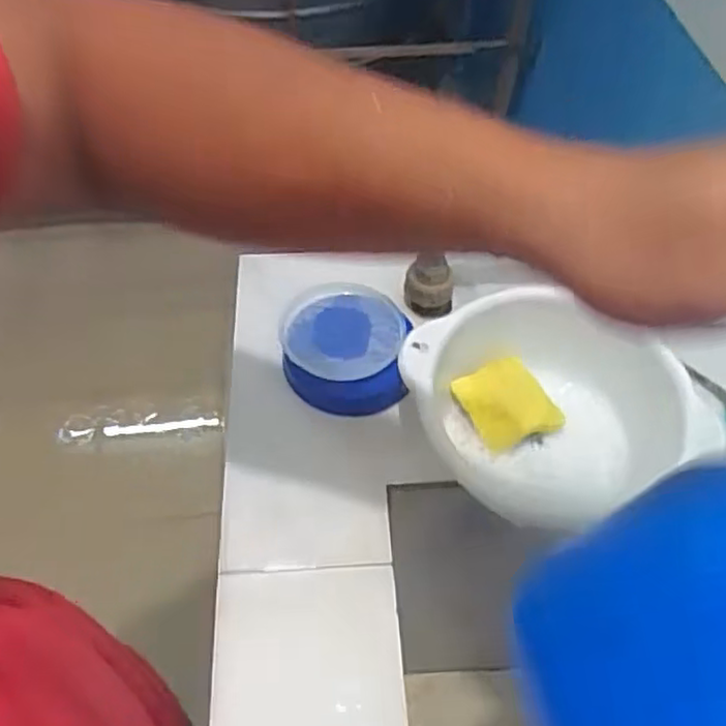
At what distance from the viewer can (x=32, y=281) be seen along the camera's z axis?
1737 mm

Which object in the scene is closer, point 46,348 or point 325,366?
point 325,366

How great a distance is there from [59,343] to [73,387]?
117 mm

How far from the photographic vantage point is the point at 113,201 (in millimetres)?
311

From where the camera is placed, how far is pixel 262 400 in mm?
601

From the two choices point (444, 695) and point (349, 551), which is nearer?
point (349, 551)

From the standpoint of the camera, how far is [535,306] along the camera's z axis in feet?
1.904

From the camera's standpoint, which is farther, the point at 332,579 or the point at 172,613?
the point at 172,613

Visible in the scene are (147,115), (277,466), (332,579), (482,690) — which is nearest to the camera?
(147,115)

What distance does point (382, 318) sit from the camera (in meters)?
0.636

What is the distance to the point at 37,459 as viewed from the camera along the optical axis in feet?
5.111

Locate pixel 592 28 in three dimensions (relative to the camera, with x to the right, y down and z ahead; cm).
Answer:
(49.9, -73.2, 152.7)

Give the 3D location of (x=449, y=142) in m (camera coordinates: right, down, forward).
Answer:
(0.031, -0.080, 0.251)

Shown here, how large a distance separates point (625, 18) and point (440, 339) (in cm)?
129.1

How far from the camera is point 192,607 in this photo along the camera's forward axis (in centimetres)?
139.9

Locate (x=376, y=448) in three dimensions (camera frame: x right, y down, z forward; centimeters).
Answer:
(1.0, 7.0, 57.6)

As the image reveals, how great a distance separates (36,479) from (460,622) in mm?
1216

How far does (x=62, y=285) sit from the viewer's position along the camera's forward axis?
68.78 inches

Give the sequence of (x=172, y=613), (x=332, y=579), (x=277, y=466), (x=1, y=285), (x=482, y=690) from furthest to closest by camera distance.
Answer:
(x=1, y=285), (x=172, y=613), (x=482, y=690), (x=277, y=466), (x=332, y=579)

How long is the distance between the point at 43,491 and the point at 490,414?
126.0 centimetres

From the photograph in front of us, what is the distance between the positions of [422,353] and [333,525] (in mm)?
150

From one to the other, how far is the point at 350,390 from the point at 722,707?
1.111 feet

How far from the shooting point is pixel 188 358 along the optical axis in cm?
177.3
